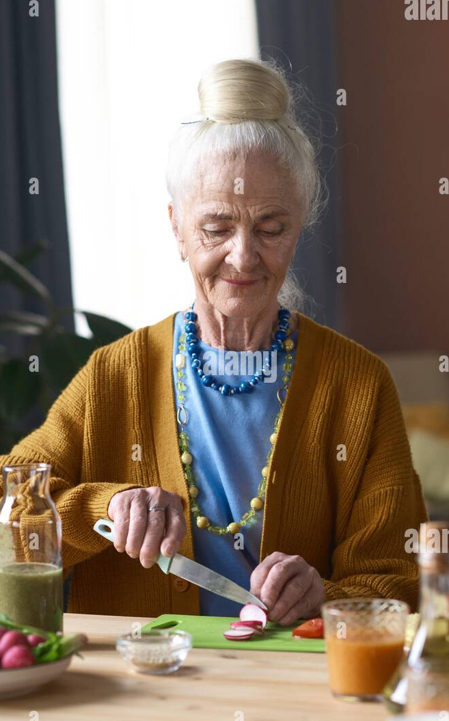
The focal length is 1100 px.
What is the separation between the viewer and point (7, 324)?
325 cm

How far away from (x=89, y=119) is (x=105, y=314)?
0.73 meters

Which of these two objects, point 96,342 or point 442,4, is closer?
point 96,342

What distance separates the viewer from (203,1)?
4.60 m

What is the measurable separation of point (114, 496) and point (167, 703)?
1.57ft

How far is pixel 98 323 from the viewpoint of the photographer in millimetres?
2914

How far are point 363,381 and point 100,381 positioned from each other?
455mm

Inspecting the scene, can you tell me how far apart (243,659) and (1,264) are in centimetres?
197

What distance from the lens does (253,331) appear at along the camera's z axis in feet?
6.33

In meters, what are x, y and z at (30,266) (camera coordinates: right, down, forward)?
(-0.65, -0.31, 3.69)

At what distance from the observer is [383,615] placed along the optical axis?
117 cm

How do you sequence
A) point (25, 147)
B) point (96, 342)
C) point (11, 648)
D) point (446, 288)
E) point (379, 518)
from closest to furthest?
1. point (11, 648)
2. point (379, 518)
3. point (96, 342)
4. point (25, 147)
5. point (446, 288)

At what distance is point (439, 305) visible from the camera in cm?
546

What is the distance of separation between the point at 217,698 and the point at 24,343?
277cm

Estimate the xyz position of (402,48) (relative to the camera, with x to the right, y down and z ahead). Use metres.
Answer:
(0.88, -1.54, 5.44)

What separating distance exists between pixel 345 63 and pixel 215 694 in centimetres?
473

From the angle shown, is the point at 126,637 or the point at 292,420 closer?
the point at 126,637

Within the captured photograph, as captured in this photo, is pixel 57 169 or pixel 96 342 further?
pixel 57 169

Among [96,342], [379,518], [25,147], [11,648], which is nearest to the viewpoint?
[11,648]

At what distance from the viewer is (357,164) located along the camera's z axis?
18.1ft

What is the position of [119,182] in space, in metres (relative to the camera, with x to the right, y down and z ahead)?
(-0.40, -0.68, 4.21)

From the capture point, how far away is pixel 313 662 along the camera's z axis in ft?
4.31

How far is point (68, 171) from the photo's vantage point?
4.06m
